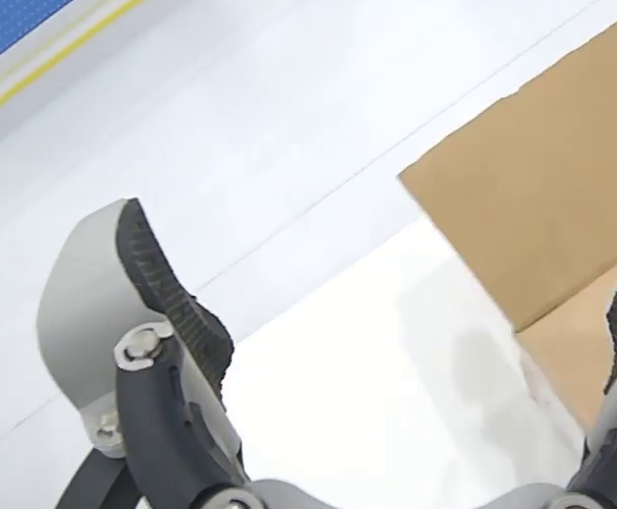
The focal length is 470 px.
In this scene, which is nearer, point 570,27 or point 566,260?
point 566,260

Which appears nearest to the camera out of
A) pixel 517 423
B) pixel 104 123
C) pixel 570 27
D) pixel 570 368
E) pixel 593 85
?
pixel 570 368

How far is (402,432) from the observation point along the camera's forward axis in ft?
1.178

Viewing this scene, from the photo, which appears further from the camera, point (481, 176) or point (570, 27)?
point (570, 27)

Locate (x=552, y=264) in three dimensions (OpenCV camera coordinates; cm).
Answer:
(11.0, 0.5, 20.0)

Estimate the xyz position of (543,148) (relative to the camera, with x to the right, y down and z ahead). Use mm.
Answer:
(121, -54, 225)

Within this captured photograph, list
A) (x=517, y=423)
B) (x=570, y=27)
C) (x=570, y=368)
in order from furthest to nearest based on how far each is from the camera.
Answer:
1. (x=570, y=27)
2. (x=517, y=423)
3. (x=570, y=368)

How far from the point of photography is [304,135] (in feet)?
4.811

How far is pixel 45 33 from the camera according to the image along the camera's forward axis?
94.25 inches

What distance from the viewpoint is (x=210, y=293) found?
1362mm

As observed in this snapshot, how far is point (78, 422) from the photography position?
1.366 metres

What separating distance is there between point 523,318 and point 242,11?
80.22 inches

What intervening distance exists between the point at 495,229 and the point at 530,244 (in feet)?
0.061

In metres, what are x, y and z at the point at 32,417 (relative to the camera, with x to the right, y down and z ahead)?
(-0.750, 0.443, 1.439)

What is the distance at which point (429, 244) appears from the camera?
41.3 cm

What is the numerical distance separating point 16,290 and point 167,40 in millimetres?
1127

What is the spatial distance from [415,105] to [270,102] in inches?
20.33

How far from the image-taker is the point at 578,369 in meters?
0.181

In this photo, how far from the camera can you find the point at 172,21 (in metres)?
2.100

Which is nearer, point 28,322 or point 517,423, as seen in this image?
point 517,423

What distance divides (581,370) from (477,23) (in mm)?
1477

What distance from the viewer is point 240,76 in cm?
172.8

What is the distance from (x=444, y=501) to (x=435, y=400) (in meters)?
0.069
